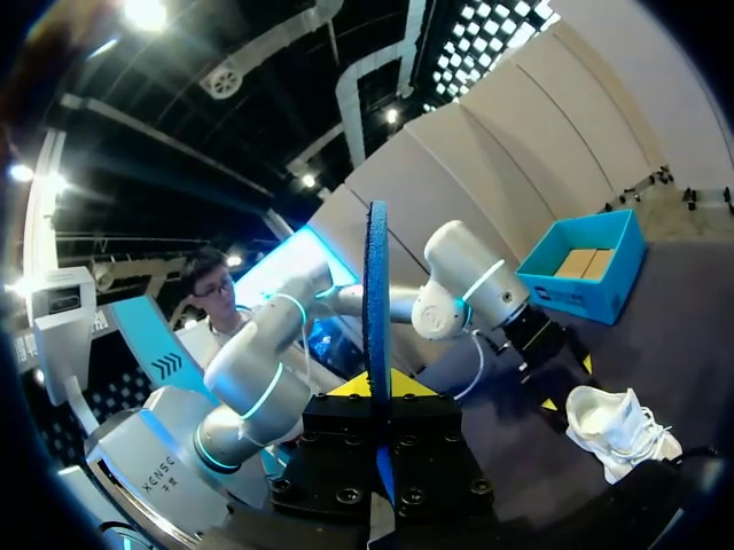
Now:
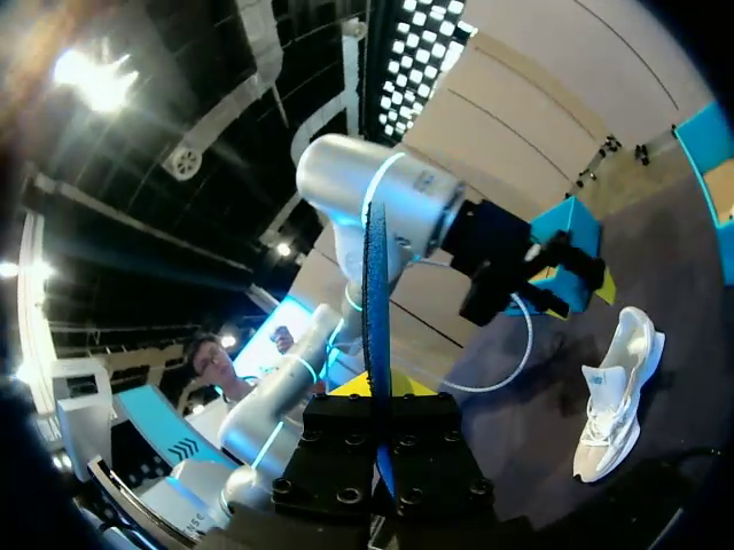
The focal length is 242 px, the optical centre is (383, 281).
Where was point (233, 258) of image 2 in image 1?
[256, 181]
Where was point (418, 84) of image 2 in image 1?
[480, 52]
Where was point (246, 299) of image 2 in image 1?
[260, 223]
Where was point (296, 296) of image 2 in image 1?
[314, 227]
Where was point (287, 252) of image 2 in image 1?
[311, 184]
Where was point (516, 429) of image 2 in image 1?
[518, 423]
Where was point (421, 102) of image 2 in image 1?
[480, 70]
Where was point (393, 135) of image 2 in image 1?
[444, 95]
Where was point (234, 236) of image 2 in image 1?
[261, 160]
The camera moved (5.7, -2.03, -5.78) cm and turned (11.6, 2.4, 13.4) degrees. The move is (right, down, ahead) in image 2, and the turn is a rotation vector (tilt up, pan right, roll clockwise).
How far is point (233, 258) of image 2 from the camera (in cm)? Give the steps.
Match in image 1: (256, 181)
Lens distortion: too large to triangulate
Depth ≈ 479.1 cm
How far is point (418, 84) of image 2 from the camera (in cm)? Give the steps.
Match in image 1: (480, 52)
Lens distortion: too large to triangulate
Depth ≈ 390.3 cm
